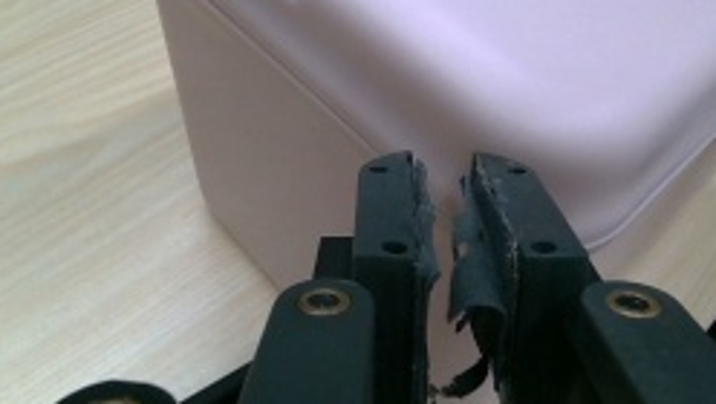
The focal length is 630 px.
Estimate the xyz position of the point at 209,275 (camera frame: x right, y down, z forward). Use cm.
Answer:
(-5.8, 2.9, 25.1)

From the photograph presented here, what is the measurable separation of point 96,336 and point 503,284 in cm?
19.3

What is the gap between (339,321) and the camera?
0.068 m

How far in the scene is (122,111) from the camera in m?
0.301

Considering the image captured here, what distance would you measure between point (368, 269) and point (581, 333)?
0.026m

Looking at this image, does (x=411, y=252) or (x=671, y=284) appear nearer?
(x=411, y=252)

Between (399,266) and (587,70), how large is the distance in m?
0.061

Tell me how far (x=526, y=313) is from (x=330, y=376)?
2.8 centimetres

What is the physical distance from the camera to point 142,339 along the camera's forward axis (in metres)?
0.234

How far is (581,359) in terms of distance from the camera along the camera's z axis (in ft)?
0.234

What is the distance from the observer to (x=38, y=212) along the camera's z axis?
264mm

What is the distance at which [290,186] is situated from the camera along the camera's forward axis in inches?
7.16

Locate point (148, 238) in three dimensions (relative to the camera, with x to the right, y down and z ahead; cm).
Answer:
(-8.5, 1.4, 26.0)

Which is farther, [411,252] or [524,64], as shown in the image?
[524,64]

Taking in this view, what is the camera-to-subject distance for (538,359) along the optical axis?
78 mm

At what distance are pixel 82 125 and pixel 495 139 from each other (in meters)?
0.250

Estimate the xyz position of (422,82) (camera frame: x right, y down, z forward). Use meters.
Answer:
(0.011, -0.020, 0.103)

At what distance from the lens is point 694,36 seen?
0.120 metres

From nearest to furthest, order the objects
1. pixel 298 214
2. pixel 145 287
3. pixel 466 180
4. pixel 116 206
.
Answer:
pixel 466 180 < pixel 298 214 < pixel 145 287 < pixel 116 206

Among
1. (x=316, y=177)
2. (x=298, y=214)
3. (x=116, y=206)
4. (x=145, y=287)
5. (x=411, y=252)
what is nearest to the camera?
(x=411, y=252)

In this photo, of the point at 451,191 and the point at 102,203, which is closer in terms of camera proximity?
the point at 451,191

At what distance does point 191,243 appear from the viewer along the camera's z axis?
25.9 centimetres

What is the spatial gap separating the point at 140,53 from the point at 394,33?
0.801 feet
